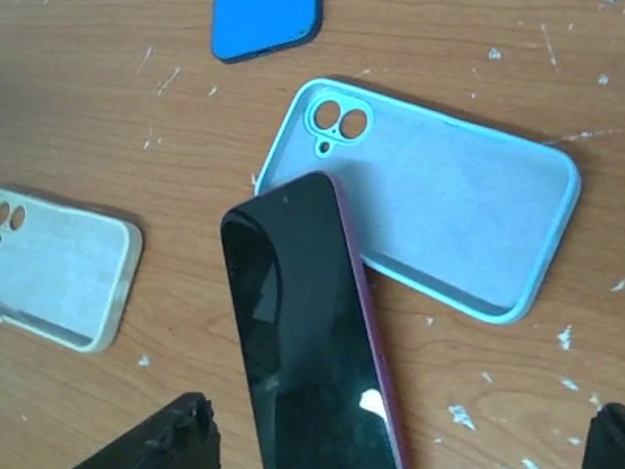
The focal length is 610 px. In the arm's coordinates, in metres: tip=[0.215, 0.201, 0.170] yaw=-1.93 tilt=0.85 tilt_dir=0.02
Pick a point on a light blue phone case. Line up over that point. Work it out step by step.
Light blue phone case: pixel (461, 205)
Going straight down, the gripper lands at: (572, 405)
Error right in the picture ≈ -0.040 m
Error up in the picture ≈ 0.086 m
Picture right, in the arm's axes = (cos(yaw), sin(yaw)) = (cos(-1.93), sin(-1.93)) = (-0.352, -0.936)
Picture up, in the arm's axes = (-sin(yaw), cos(yaw)) = (0.936, -0.352)
Move = error right × picture right + error up × picture up = -0.040 × (-0.352, -0.936) + 0.086 × (0.936, -0.352) = (0.095, 0.007) m
Goal = tip + move = (0.215, 0.201) + (0.095, 0.007) = (0.310, 0.208) m
Length of the move = √(0.095² + 0.007²) = 0.095 m
Already lined up (within 0.02 m)? 0.095 ≥ 0.02, so no
